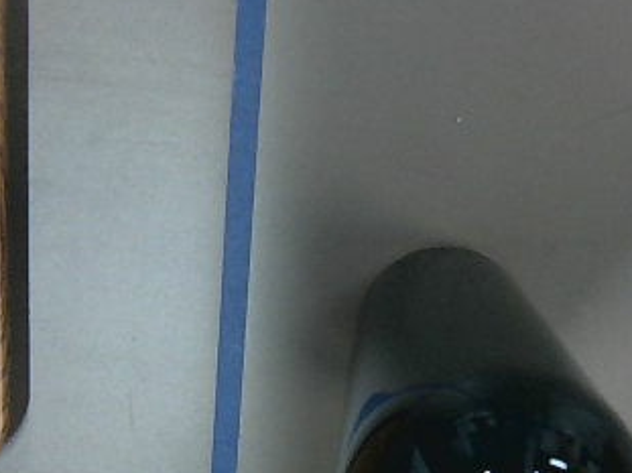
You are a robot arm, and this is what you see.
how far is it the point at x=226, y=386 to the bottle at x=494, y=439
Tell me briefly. It's about 18.9 cm.
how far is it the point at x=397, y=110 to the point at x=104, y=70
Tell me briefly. It's about 10.4 cm.
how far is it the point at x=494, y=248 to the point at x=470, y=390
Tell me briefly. It's about 15.3 cm.
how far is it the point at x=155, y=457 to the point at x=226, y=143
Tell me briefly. It's about 12.7 cm.
